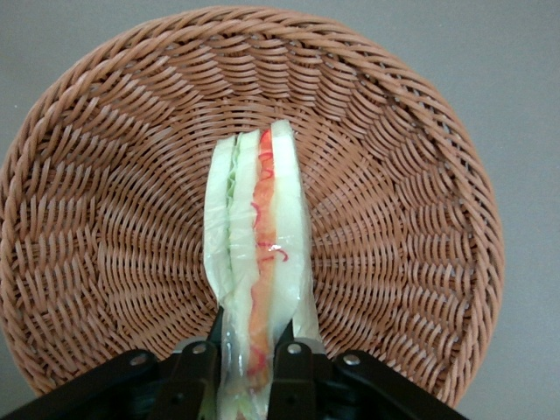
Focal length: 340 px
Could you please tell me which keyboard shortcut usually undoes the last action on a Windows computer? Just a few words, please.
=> Ctrl + Z
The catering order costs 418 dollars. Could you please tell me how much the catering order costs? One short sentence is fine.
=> The catering order costs 418 dollars.
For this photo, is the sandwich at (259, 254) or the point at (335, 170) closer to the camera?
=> It looks like the sandwich at (259, 254) is nearer.
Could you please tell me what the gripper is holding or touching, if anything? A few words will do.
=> A wrapped sandwich
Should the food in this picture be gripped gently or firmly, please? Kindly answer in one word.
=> Gently
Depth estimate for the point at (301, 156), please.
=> I'd say 22.2cm.
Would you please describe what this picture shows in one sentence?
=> A black gripper is at a plastic-wrapped sandwich with white bread and a red and orange filling, above a round brown woven basket on a grey surface.
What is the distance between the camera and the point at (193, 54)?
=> It's 18.5cm away.
